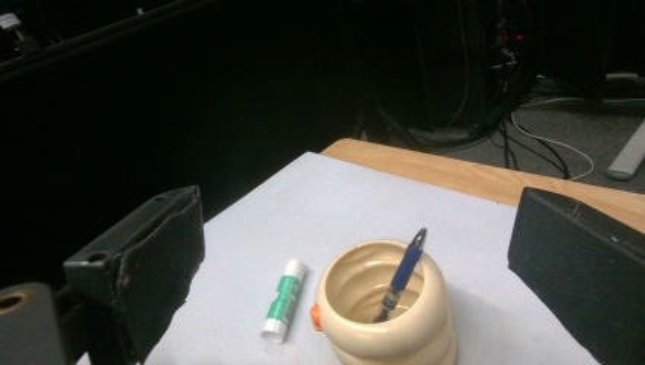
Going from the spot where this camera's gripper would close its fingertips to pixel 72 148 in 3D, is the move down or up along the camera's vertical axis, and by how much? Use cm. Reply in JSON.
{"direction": "up", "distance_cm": 10.2}

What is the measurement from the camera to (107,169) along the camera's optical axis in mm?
991

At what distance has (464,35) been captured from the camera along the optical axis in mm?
1409

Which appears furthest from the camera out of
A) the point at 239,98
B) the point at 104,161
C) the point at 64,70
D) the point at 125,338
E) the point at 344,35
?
the point at 344,35

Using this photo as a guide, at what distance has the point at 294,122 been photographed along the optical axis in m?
1.409

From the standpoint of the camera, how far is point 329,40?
1.445 meters

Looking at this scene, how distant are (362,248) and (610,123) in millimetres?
1706

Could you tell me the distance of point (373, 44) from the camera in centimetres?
162.0

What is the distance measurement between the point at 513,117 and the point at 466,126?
0.908ft

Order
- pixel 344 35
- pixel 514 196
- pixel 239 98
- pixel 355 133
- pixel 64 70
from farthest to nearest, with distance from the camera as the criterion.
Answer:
pixel 355 133 → pixel 344 35 → pixel 239 98 → pixel 64 70 → pixel 514 196

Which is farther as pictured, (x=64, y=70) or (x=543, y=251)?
(x=64, y=70)

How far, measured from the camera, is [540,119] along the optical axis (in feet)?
5.344

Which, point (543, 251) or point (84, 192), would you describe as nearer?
point (543, 251)

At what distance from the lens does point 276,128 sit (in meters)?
1.354

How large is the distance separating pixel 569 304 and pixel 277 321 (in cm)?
31.4

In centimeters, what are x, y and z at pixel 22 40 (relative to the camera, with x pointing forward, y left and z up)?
(84.2, 76.6, 36.3)

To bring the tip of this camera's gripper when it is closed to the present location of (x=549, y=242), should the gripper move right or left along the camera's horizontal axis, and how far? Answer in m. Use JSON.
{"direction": "right", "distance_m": 0.044}

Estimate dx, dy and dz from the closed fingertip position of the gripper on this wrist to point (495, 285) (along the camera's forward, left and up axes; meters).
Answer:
(0.212, -0.162, -0.095)

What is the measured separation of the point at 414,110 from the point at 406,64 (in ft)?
0.784

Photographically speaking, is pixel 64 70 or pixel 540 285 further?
pixel 64 70

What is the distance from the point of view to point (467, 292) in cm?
32.7

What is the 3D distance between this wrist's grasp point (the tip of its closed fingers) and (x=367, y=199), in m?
0.397

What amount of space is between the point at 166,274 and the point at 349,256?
0.232m

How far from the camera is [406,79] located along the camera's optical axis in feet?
5.388

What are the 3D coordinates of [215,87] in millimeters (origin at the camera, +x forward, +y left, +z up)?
(1159, 374, 332)

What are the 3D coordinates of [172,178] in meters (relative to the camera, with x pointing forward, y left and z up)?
(1.115, 0.504, 0.011)

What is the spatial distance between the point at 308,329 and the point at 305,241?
14.2 cm
